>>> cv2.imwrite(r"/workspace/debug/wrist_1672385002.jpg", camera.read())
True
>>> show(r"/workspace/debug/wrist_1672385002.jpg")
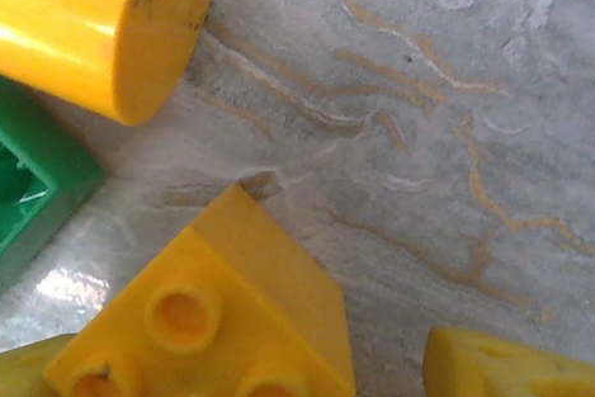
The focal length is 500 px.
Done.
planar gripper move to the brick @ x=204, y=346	Left by 0.008 m / up by 0.026 m.
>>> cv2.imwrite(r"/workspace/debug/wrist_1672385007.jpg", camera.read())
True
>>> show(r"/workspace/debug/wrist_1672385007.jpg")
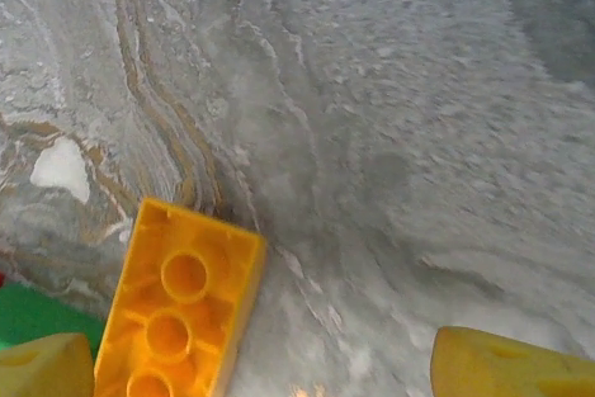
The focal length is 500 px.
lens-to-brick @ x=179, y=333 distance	0.128 m.
